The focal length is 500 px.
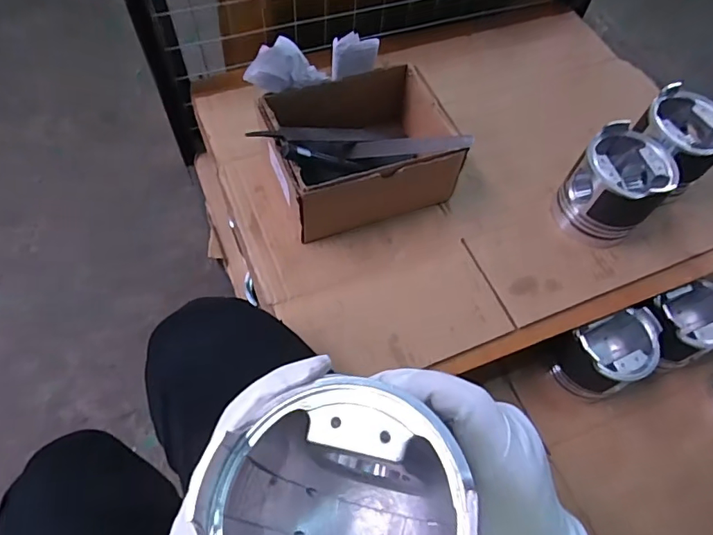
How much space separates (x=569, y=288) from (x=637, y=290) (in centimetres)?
8.8

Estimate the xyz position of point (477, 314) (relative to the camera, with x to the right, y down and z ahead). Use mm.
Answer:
(132, 51, 546)

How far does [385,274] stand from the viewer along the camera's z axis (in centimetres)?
56.1

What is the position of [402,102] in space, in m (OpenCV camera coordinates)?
(0.058, -0.207, 0.629)

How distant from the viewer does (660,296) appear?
23.48 inches

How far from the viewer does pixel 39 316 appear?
847 millimetres

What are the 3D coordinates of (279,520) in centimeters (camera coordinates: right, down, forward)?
(-3.4, 11.2, 22.1)

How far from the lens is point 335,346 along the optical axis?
520mm

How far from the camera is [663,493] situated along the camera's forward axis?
58.5 cm

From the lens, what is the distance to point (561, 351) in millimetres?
589

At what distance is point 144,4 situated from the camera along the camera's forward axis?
0.58 meters

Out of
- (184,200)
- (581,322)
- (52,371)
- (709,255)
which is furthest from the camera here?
(184,200)

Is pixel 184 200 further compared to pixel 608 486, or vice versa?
pixel 184 200

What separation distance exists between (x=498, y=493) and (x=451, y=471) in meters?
0.08

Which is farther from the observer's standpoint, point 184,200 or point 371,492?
point 184,200

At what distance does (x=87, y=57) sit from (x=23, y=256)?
0.52 meters

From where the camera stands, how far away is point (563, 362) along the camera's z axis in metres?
0.60

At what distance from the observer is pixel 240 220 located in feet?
1.93

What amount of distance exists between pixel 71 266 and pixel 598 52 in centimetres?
95.1

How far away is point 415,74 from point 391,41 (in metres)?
0.22

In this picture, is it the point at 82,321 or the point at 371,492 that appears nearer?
the point at 371,492

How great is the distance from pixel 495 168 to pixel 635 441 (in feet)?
1.24

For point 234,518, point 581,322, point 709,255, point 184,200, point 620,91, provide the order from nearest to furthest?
point 234,518 < point 581,322 < point 709,255 < point 620,91 < point 184,200
